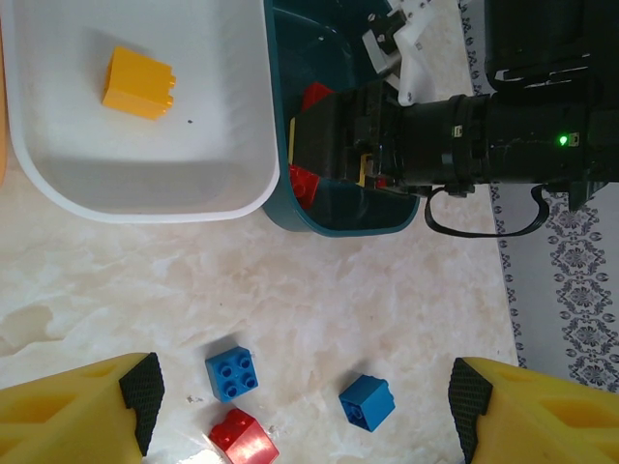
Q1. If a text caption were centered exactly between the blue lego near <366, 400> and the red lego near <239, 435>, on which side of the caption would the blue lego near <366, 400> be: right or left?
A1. right

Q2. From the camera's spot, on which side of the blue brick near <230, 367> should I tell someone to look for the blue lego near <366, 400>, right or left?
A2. right

